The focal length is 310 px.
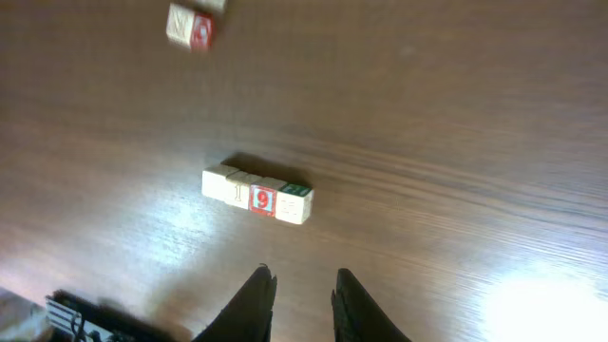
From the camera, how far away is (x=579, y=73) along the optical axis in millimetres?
226

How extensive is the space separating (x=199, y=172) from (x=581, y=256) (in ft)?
1.26

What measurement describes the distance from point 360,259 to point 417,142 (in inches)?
5.35

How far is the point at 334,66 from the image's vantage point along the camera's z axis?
290mm

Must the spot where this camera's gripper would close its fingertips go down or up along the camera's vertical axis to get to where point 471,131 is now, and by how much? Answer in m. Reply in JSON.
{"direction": "up", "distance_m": 0.067}

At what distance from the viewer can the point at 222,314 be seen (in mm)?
64

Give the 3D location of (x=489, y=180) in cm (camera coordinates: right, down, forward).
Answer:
(16.2, 1.0, 26.4)

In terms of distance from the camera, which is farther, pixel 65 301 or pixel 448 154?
pixel 65 301

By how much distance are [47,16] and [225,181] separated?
35.7 cm

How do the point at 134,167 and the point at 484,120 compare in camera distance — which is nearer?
the point at 484,120

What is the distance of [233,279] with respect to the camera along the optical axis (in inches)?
15.79

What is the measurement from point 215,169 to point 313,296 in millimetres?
187

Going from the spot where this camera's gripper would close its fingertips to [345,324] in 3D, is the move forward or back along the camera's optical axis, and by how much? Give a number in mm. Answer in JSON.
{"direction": "back", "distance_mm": 22}

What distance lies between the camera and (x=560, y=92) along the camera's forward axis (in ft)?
0.76

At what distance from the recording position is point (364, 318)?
63mm

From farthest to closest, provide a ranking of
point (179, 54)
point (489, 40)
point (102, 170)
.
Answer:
point (102, 170)
point (179, 54)
point (489, 40)

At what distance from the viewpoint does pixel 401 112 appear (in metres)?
0.28

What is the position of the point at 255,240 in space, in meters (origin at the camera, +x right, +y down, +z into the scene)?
(-0.056, 0.086, 0.373)

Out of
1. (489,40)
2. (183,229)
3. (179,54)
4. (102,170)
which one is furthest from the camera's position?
(102,170)

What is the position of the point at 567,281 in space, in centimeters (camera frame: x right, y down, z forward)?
(22.7, 9.5, 26.0)

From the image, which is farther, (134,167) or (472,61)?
(134,167)

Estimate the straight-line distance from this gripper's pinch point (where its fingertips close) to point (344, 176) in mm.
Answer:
223

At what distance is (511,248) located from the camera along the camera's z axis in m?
0.27

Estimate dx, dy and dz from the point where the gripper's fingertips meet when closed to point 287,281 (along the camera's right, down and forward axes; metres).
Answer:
(-0.016, 0.099, 0.275)

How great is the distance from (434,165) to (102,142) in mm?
432

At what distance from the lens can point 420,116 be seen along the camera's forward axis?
272 mm

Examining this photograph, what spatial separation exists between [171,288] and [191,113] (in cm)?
26.4
